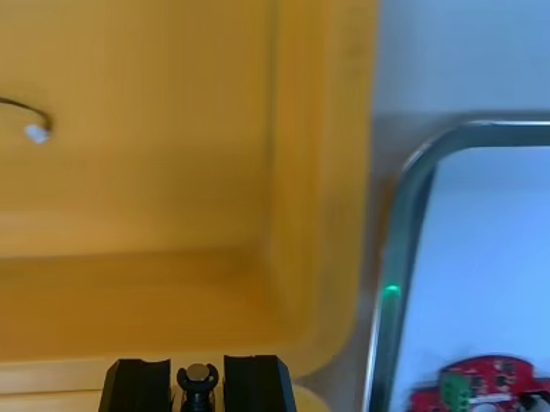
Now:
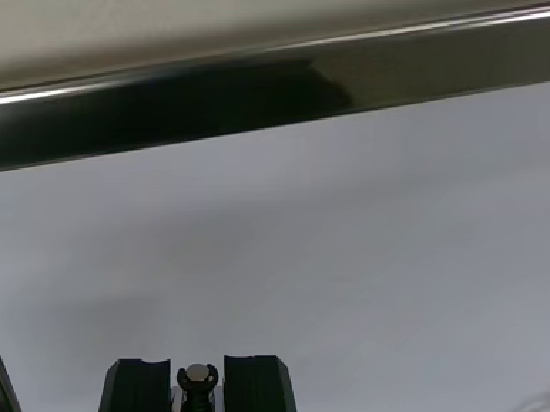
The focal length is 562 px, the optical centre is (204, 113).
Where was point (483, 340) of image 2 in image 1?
out of view
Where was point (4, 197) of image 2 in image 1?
[460, 164]
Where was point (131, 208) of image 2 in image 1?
[502, 177]
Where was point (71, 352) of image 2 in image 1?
[450, 244]
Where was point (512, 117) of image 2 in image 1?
out of view
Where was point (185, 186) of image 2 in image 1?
[526, 171]
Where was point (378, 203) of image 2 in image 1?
out of view
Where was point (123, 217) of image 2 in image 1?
[497, 181]
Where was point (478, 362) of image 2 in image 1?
out of view
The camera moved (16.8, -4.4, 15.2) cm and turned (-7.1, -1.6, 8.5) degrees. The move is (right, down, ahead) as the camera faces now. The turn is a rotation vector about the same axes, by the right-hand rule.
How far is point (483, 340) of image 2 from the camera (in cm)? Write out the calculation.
Same point in image 1: out of view, so can't triangulate
Depth by eye ~ 14.2 cm
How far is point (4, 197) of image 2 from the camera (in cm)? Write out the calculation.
Same point in image 1: (460, 164)
Lens distortion: small
With the camera's turn undone = (460, 164) rotated by (7.1, 1.6, -8.5) degrees = (479, 55)
Disparity in x = 479 - 4 = 475 px
Pixels from centre = 479 - 204 = 275 px
Depth = (focal length * move right - pixels from centre * move ahead) / disparity = (562 * 16.8 - 275 * 15.2) / 475 = (9441.6 - 4180) / 475 = 5261.6 / 475 = 11.1 cm
